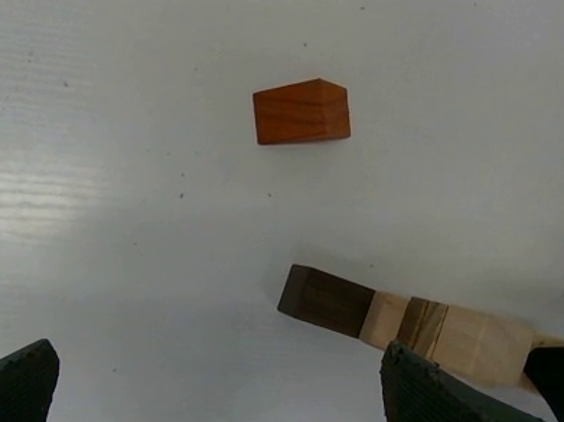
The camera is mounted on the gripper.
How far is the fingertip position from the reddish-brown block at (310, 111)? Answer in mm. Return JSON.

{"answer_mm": 199}

